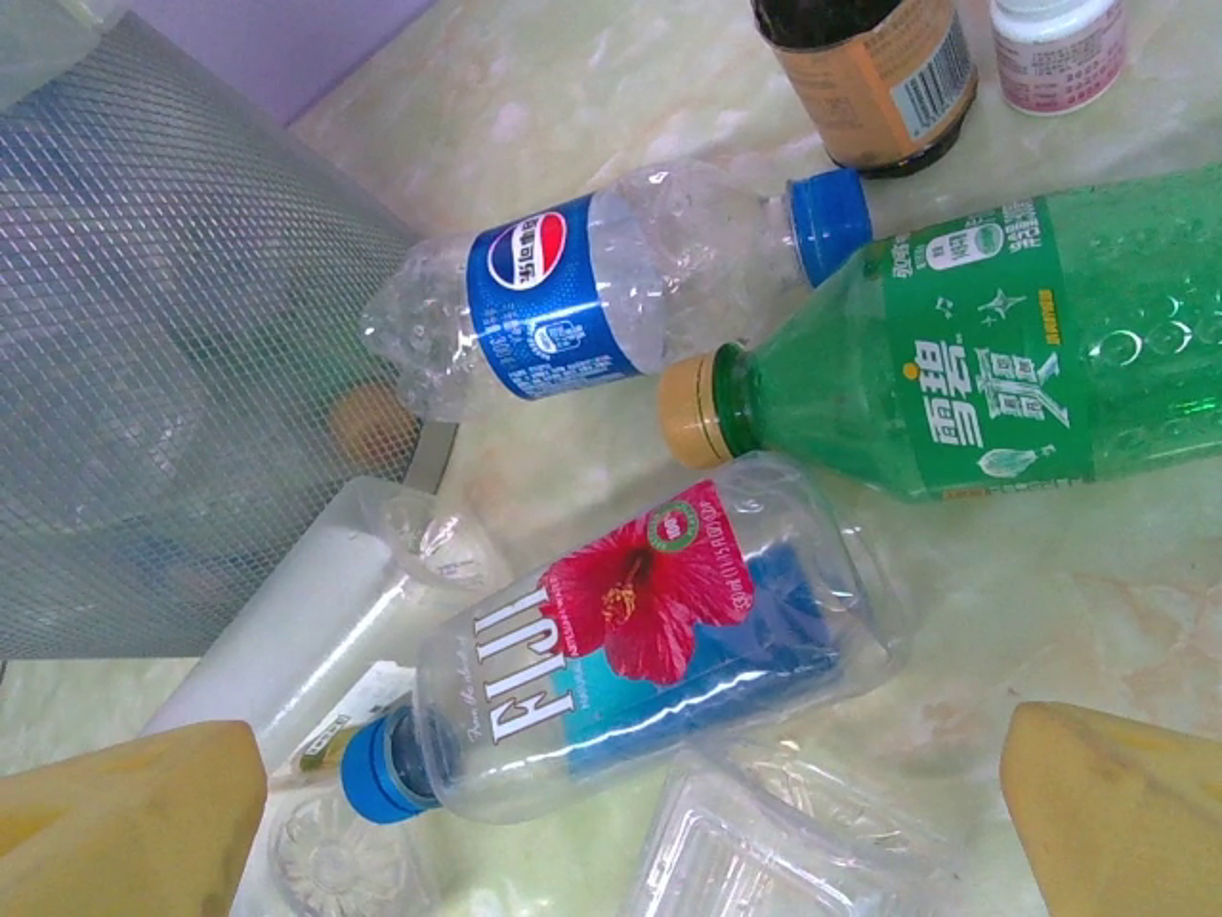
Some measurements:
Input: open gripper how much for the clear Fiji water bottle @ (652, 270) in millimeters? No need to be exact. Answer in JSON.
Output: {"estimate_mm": 53}
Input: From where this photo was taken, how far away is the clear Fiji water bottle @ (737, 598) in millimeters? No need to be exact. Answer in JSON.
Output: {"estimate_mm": 162}
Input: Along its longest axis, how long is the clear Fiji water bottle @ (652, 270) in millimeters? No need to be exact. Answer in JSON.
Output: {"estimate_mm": 148}
